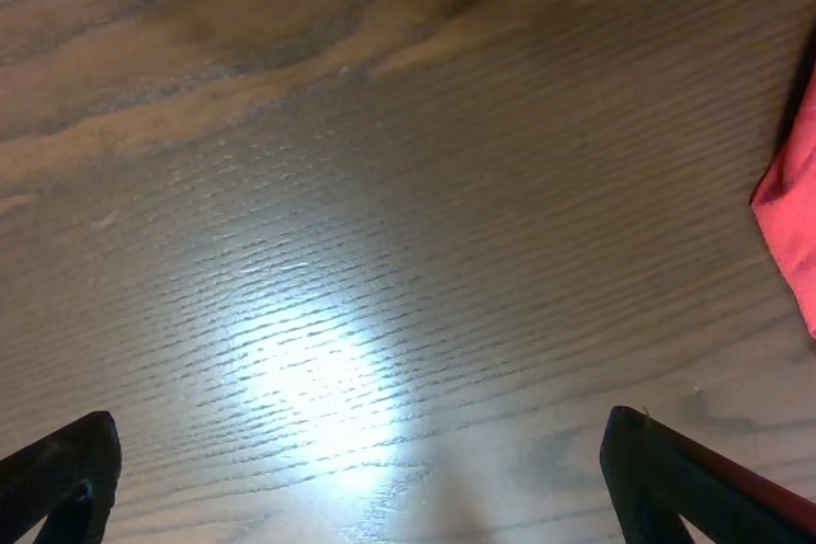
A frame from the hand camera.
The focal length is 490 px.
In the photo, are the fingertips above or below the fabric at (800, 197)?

Below

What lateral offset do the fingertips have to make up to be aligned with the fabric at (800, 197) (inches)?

6.9in right

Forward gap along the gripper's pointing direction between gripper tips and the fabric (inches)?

4.6in

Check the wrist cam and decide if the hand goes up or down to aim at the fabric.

Up

